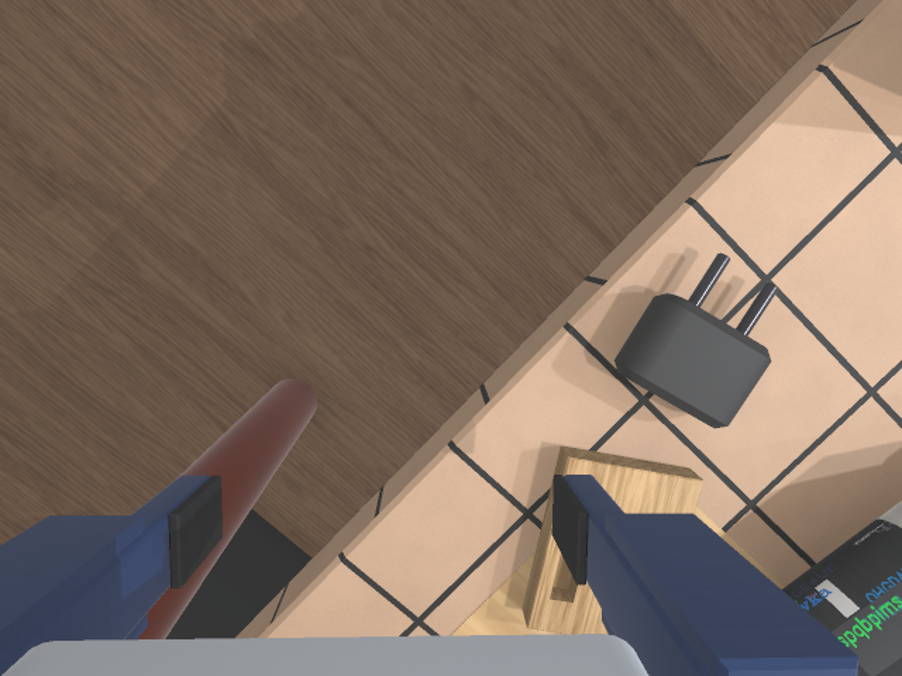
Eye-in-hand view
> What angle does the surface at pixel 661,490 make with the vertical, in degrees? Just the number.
90
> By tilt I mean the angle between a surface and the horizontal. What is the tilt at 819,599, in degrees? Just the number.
89
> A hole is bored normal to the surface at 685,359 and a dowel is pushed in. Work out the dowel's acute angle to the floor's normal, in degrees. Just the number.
0
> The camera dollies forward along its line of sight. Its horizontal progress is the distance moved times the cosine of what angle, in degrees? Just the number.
80
